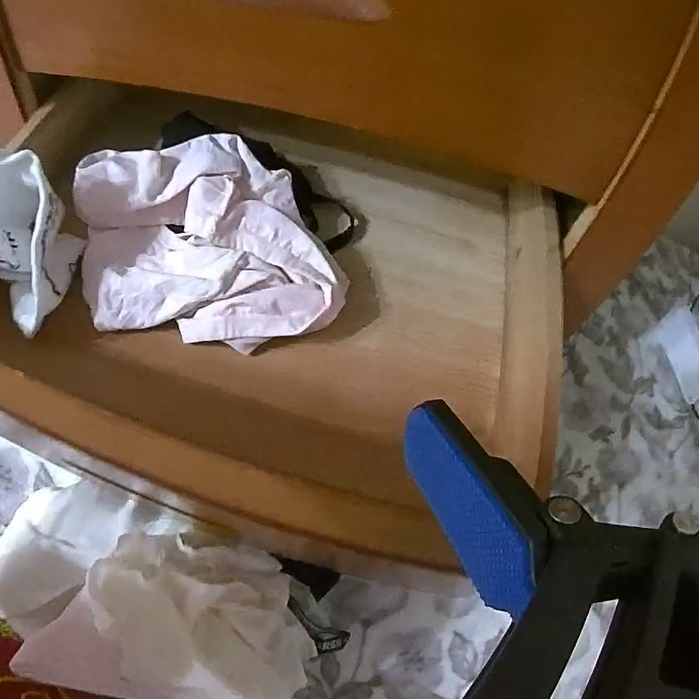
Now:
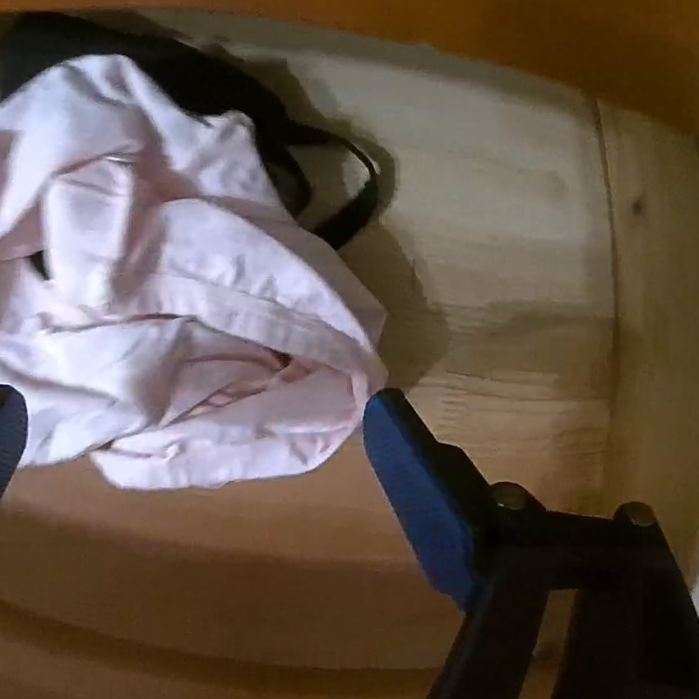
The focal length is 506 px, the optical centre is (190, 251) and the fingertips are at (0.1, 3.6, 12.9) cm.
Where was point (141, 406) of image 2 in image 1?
[218, 283]
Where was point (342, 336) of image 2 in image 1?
[321, 274]
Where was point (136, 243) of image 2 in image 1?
[230, 212]
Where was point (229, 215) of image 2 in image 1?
[275, 211]
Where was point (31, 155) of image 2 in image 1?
[187, 168]
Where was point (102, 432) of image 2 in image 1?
[196, 295]
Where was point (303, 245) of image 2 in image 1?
[308, 232]
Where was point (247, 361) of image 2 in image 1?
[272, 274]
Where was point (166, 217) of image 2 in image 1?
[246, 205]
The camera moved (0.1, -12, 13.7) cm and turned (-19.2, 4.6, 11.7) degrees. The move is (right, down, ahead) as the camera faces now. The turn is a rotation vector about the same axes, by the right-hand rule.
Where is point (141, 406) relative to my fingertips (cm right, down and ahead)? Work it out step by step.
Match in image 1: (218, 283)
Lens distortion: small
With the camera's turn undone = (218, 283) rotated by (19.2, -4.6, -11.7) degrees = (166, 109)
Parallax in y = 109 - 406 = -297 px
Pixels from centre = 109 - 251 = -142 px
Depth = (focal length * move down - pixels from centre * move ahead) / parallax = (506 * (-12) - (-142) * 13.7) / (-297) = (-6072 - (-1945.4)) / (-297) = -4126.6 / (-297) = 13.9 cm
Right of the camera: about -1.4 cm
Down from the camera: about 4.4 cm
From the fingertips = (right, down, depth) - fingertips = (-1.4, 4.4, 13.9) - (0.1, 3.6, 12.9) = (-1.5, 0.8, 1.0) cm
Would the fingertips close on that exact spot? maybe
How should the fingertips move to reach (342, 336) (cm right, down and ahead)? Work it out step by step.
Match in image 1: (321, 274)
Lens distortion: small
With the camera's turn undone = (321, 274) rotated by (19.2, -4.6, -11.7) degrees = (268, 78)
Parallax in y = 78 - 336 = -258 px
Pixels from centre = 78 - 251 = -173 px
Depth = (focal length * move down - pixels from centre * move ahead) / parallax = (506 * (-12) - (-173) * 13.7) / (-258) = (-6072 - (-2370.1)) / (-258) = -3701.9 / (-258) = 14.3 cm
Right of the camera: about 4.5 cm
Down from the camera: about 2.5 cm
From the fingertips = (right, down, depth) - fingertips = (4.5, 2.5, 14.3) - (0.1, 3.6, 12.9) = (4.4, -1.1, 1.4) cm
Would the fingertips close on that exact spot? no
